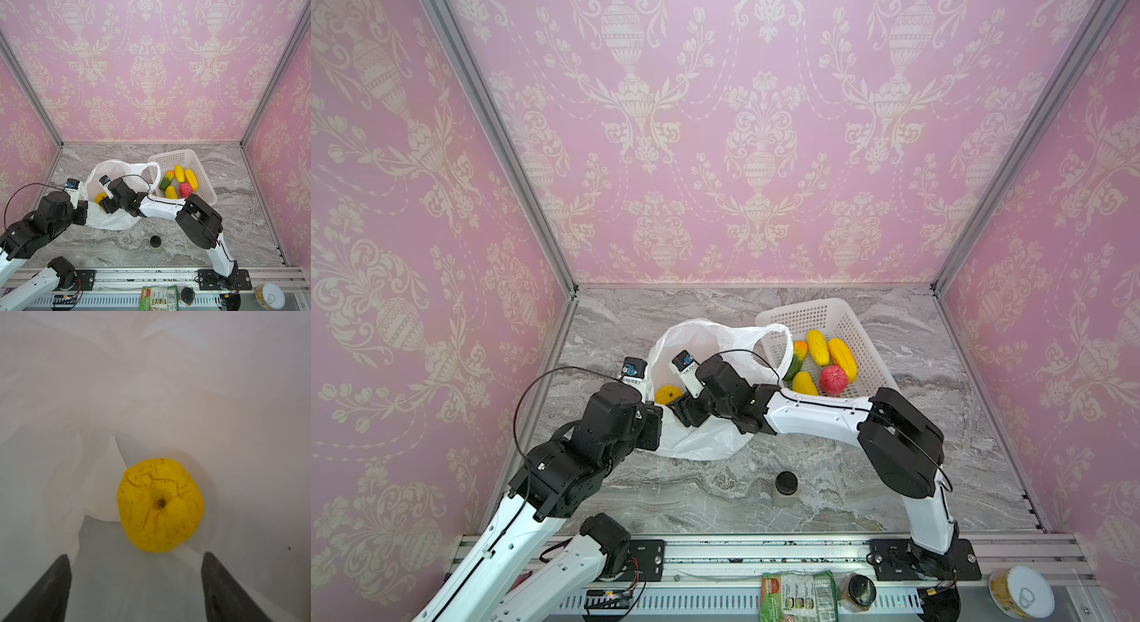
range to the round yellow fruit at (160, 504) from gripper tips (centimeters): 6.7
